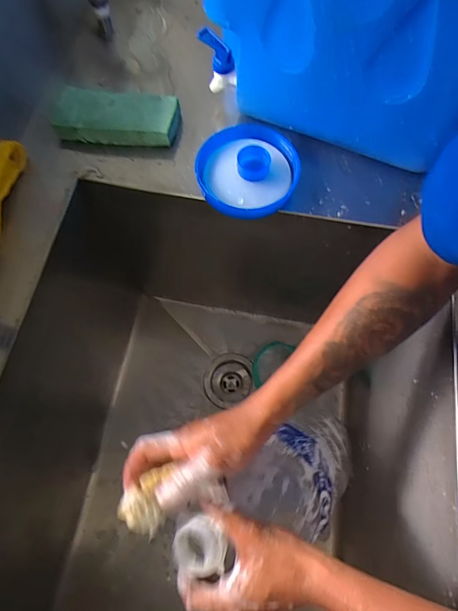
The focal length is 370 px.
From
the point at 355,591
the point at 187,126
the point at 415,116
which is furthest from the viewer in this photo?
the point at 187,126

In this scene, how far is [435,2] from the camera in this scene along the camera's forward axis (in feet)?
0.95

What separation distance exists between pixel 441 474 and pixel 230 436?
222 mm

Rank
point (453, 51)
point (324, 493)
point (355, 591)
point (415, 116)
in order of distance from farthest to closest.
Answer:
point (324, 493) > point (415, 116) > point (453, 51) > point (355, 591)

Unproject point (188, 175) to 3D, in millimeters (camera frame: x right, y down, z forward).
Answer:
(-51, -162, 469)

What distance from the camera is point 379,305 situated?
1.094 feet

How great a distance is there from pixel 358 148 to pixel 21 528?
0.81m

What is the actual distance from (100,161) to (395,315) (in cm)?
38.8

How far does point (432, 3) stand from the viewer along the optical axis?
0.29 metres

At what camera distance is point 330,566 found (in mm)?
318

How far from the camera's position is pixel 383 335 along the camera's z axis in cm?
34.6

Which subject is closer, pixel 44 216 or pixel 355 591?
pixel 355 591

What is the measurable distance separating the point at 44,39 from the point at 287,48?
0.36 meters

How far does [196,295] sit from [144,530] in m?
0.51

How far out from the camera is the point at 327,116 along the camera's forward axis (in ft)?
1.42

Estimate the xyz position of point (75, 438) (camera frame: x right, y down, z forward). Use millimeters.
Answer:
(-327, 283, 797)

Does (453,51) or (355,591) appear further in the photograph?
(453,51)

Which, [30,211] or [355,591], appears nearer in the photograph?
[355,591]

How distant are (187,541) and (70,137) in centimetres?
47.7

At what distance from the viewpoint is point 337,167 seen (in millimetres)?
480

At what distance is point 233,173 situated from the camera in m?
0.46

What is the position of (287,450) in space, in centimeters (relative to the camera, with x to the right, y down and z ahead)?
(6.5, 16.1, 41.5)

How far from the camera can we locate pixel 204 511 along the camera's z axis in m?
0.35
